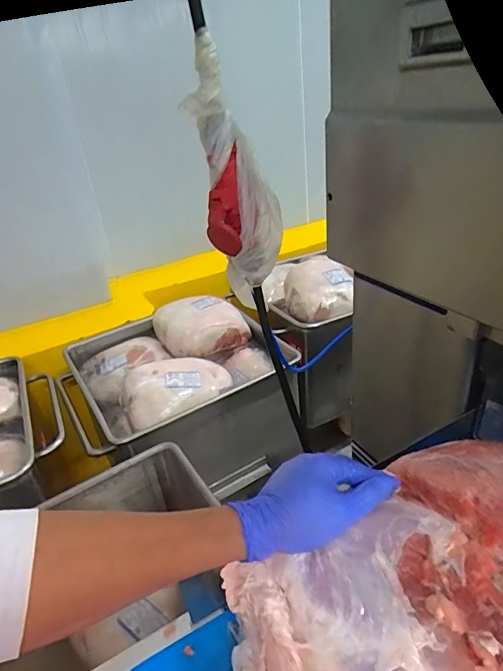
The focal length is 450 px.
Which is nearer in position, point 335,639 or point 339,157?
point 335,639

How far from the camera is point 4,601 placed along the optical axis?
0.294 m

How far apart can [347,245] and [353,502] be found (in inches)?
19.26

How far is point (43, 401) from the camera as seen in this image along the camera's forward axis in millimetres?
1749

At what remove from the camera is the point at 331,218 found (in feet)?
2.391

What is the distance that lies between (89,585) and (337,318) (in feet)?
4.439

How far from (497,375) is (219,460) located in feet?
3.251

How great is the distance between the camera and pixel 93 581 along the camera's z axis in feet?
1.090

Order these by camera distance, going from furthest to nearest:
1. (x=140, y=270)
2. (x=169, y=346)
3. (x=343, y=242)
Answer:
(x=140, y=270) → (x=169, y=346) → (x=343, y=242)

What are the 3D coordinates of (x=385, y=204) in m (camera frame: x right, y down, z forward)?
(0.222, -0.218, 0.751)

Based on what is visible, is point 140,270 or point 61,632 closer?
point 61,632

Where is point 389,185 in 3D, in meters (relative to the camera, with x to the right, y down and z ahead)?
(0.224, -0.242, 0.728)

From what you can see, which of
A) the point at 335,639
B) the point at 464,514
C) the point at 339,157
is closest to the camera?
the point at 335,639

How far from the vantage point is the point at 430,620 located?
33.9 centimetres

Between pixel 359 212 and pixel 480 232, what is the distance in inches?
9.72

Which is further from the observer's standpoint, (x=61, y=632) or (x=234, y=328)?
(x=234, y=328)

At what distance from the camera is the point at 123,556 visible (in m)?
0.344

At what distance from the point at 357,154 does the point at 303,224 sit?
165.2 centimetres

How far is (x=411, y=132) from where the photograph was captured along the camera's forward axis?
2.216ft

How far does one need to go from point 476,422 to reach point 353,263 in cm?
33.4

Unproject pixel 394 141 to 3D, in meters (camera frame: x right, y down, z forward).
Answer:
(0.213, -0.290, 0.673)

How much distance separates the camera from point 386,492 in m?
0.435

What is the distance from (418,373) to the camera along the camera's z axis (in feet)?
3.435
